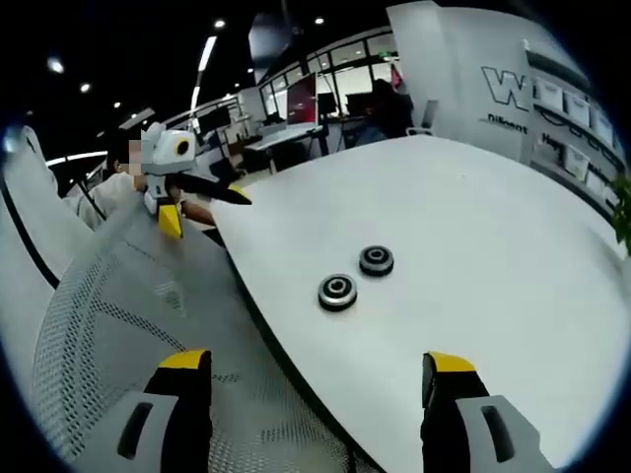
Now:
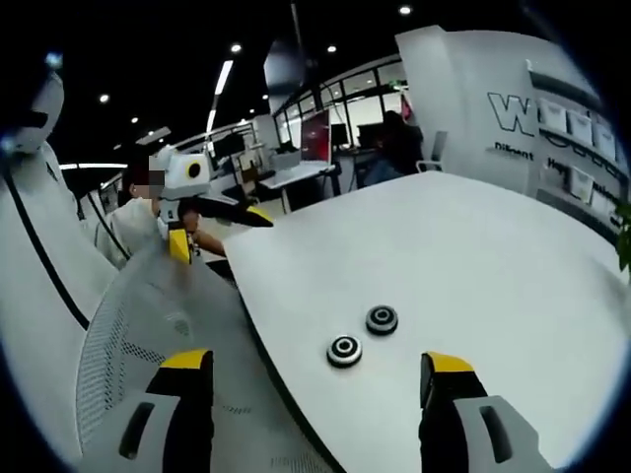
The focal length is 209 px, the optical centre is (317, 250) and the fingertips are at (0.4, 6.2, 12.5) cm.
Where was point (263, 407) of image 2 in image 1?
[255, 370]
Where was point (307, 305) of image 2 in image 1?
[296, 252]
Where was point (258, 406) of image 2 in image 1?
[250, 370]
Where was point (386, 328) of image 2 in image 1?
[382, 268]
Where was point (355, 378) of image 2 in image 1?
[350, 321]
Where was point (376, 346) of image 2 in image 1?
[371, 287]
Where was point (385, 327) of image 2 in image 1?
[379, 267]
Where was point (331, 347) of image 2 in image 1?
[323, 288]
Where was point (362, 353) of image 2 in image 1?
[356, 294]
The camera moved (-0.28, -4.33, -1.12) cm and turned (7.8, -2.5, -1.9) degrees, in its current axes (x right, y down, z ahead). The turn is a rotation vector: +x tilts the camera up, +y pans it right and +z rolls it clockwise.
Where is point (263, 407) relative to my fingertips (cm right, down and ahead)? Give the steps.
In image 1: (255, 370)
Lens distortion: too large to triangulate
Depth by eye ≈ 18.2 cm
Right of the camera ≈ -6.1 cm
Down from the camera ≈ 17.7 cm
From the fingertips = (right, down, depth) − fingertips = (-6.1, 17.7, 18.2) − (0.4, 6.2, 12.5) = (-6.5, 11.5, 5.7) cm
Between the fingers? no
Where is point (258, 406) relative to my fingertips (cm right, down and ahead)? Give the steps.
In image 1: (250, 370)
Lens distortion: too large to triangulate
Depth by eye ≈ 18.0 cm
Right of the camera ≈ -6.6 cm
Down from the camera ≈ 17.4 cm
From the fingertips = (right, down, depth) − fingertips = (-6.6, 17.4, 18.0) − (0.4, 6.2, 12.5) = (-7.0, 11.2, 5.5) cm
Between the fingers? no
